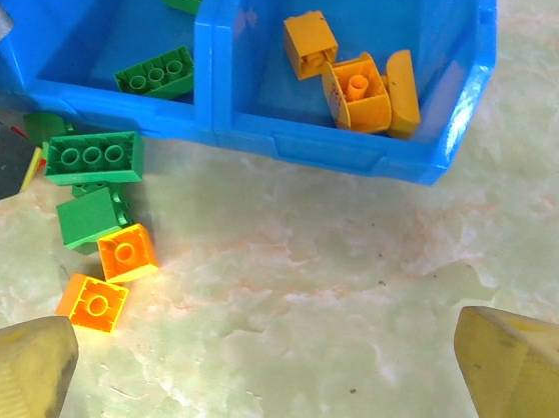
Suppose the lens faces north horizontally: is the green brick seen at (101, 157) more to the west or east of the image centre?
Answer: west
Once the picture is rotated 180 degrees, which would have the larger top-origin y pixel value, the green brick seen at (101, 157) or the orange lego seen at (126, 250)?
Answer: the green brick
